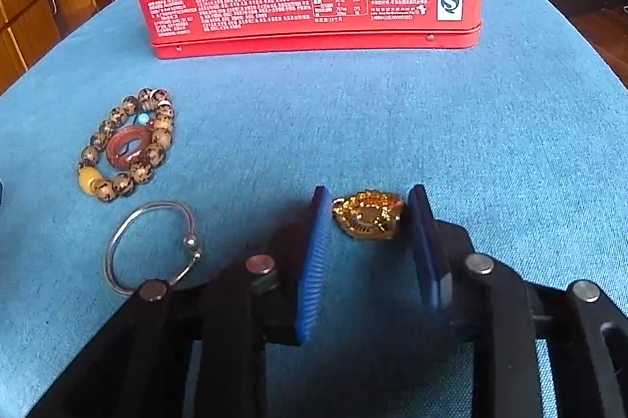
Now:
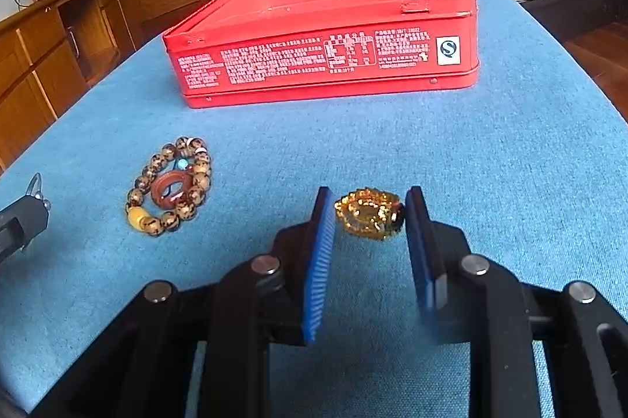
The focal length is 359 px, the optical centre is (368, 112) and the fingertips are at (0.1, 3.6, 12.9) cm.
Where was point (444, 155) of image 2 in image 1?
[444, 119]
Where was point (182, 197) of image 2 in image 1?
[139, 156]
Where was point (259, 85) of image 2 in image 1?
[235, 33]
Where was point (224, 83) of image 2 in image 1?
[196, 31]
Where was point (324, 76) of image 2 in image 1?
[308, 25]
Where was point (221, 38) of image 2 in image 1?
out of view
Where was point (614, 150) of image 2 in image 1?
out of view
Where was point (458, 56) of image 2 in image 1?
[459, 11]
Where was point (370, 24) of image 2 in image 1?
out of view
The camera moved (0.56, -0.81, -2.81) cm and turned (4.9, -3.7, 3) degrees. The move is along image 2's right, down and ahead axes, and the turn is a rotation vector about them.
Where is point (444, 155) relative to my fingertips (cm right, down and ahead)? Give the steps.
In image 1: (444, 119)
Lens distortion: small
Without the rotation = (444, 119) rotated by (-4.9, 3.7, -3) degrees = (470, 145)
Parallax in x = 470 − 444 = 26 px
Pixels from centre = 470 − 368 = 102 px
Depth = (focal length × move right − pixels from centre × move ahead) / parallax = (359 × 0.56 − 102 × (-2.81)) / 26 = (201.04 − (-286.62)) / 26 = 487.66 / 26 = 18.8 cm
Right of the camera = (x − centre x) × depth / focal length = (444 − 368) × 18.8 / 359 = 4.0 cm
Down from the camera = (y − centre y) × depth / focal length = (155 − 112) × 18.8 / 359 = 2.3 cm
Offset = (right, down, depth) − fingertips = (4.0, 2.3, 18.8) − (0.1, 3.6, 12.9) = (3.9, -1.3, 5.9) cm
Between the fingers? no
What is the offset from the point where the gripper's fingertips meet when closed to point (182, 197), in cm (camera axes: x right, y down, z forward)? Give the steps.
In image 1: (139, 156)
Lens distortion: too large to triangulate
Estimated depth ≈ 18.3 cm
Right of the camera ≈ -10.7 cm
Down from the camera ≈ 4.9 cm
Offset = (right, down, depth) − fingertips = (-10.7, 4.9, 18.3) − (0.1, 3.6, 12.9) = (-10.8, 1.3, 5.4) cm
Between the fingers? no
